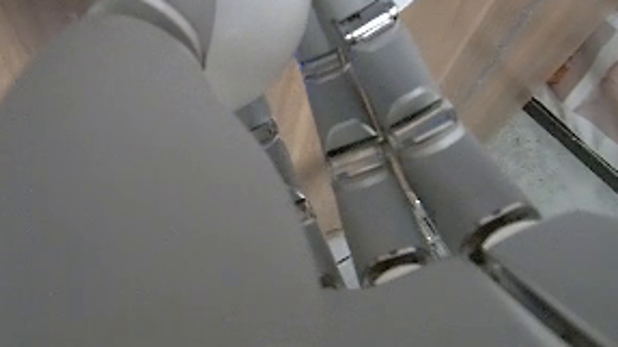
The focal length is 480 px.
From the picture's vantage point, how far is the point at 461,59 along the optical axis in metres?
0.500

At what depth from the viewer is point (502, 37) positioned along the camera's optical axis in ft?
1.714

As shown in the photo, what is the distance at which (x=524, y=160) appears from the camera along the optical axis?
101.8cm

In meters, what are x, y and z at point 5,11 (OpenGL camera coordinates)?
(-0.103, 0.051, -0.146)

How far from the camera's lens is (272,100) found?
31.9cm

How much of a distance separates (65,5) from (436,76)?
391 mm

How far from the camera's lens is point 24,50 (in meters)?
0.162

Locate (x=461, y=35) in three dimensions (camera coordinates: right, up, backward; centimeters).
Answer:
(12.5, 10.9, -44.5)

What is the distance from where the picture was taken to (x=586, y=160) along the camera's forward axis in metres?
0.925

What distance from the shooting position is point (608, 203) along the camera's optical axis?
94.7cm

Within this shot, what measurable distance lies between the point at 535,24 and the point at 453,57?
0.128 m

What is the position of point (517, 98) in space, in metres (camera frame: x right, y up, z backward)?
(0.309, 0.107, -0.819)

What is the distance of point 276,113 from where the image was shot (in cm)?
33.9

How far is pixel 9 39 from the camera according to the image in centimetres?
15.5
